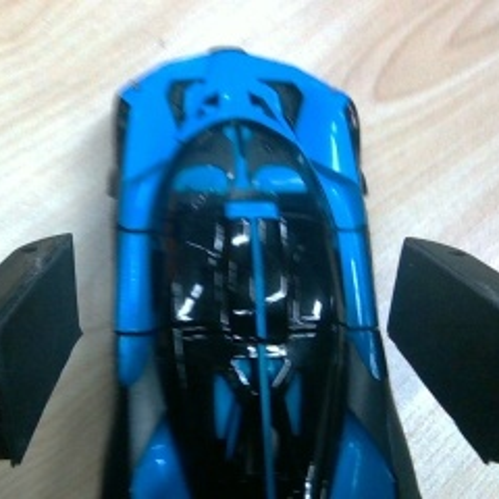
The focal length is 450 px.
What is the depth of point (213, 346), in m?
0.082
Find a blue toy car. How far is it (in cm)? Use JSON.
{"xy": [258, 416], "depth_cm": 7.7}
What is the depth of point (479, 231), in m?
0.142
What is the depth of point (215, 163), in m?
0.094
